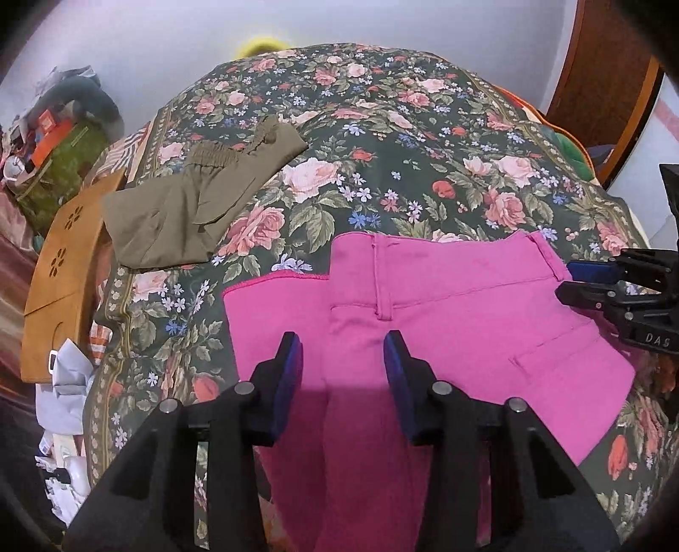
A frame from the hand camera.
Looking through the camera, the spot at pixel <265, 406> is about 2.9 inches away.
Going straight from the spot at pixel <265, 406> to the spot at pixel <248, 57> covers 29.5 inches.
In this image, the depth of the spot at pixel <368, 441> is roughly 3.6 inches.
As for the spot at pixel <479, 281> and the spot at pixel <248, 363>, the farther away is the spot at pixel <479, 281>.
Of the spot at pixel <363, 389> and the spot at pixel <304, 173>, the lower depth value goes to the spot at pixel <363, 389>.
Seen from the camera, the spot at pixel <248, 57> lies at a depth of 18.5 inches.
